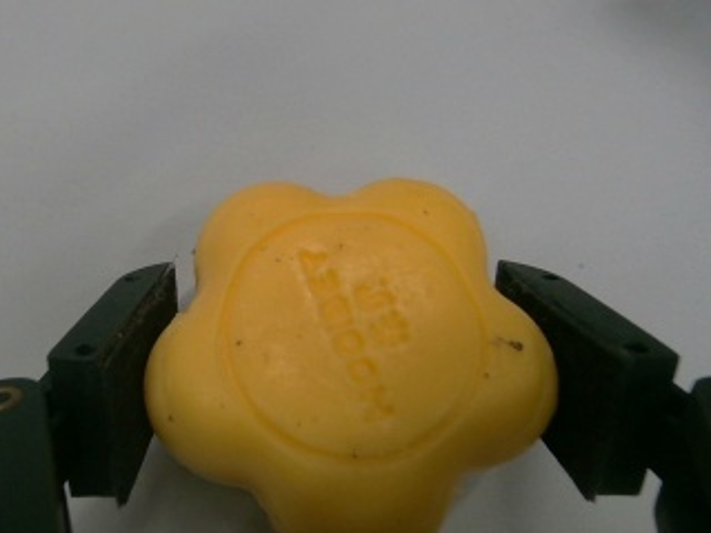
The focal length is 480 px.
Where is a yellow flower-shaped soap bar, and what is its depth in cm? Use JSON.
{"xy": [352, 371], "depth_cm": 6.3}
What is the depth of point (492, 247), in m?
0.116
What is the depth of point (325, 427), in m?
0.061
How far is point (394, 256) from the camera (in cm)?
6.8
